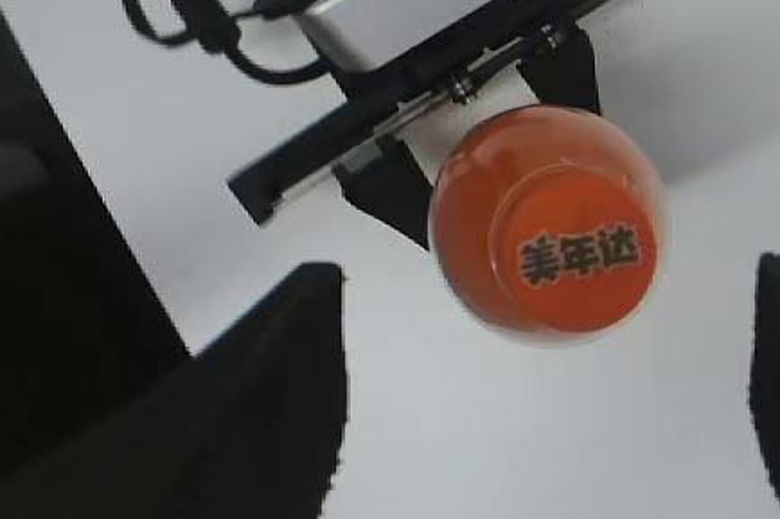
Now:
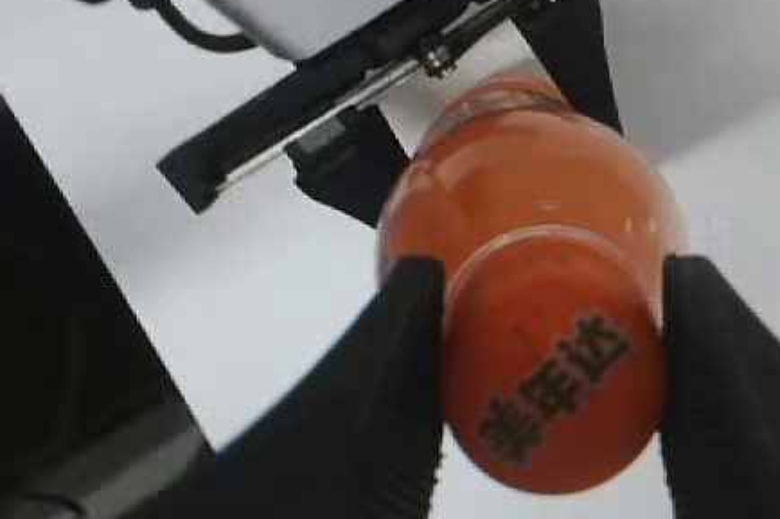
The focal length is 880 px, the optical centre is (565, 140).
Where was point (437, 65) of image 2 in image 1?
[462, 93]
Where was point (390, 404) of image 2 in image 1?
on the gripper
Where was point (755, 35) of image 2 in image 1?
[730, 94]
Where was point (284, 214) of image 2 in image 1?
[311, 243]
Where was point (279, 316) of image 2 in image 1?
hidden
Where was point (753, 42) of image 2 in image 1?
[728, 101]
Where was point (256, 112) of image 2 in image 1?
[309, 134]
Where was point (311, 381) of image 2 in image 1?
on the gripper
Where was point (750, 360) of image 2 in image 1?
on the gripper
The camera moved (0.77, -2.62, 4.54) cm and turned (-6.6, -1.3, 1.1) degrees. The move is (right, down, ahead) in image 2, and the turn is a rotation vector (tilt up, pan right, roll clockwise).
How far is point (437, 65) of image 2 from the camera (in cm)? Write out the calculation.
In image 1: (462, 93)
Lens distortion: small
With the camera's turn undone = (462, 93) rotated by (6.6, 1.3, -1.1) degrees = (479, -8)
Shift in y = -8 − 65 = -73 px
Pixels from centre = -8 − 140 = -148 px
Depth = (focal length × move down − pixels from centre × move ahead) ÷ shift = (880 × (-2.62) − (-148) × 4.54) ÷ (-73) = (-2305.6 − (-671.92)) ÷ (-73) = -1633.68 ÷ (-73) = 22.4 cm
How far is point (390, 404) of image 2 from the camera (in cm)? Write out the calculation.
In image 1: it moves with the camera, so can't triangulate
Depth ≈ 8.4 cm
